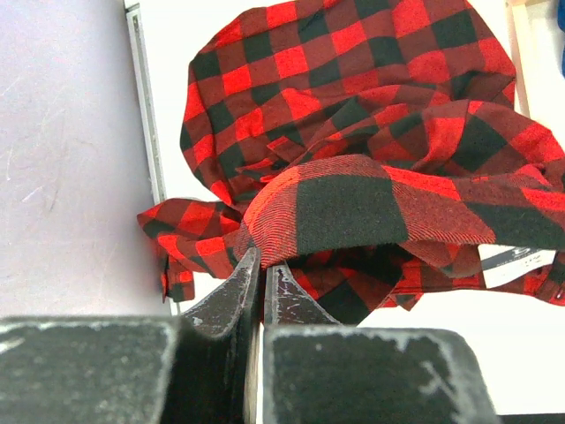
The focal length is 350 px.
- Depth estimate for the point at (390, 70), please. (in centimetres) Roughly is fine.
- 40 cm
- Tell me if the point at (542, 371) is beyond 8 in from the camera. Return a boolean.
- True
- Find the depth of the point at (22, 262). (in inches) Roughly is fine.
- 13 in
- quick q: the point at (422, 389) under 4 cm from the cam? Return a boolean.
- True
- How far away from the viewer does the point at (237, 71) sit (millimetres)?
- 468 mm
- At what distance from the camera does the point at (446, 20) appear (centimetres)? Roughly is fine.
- 38 cm
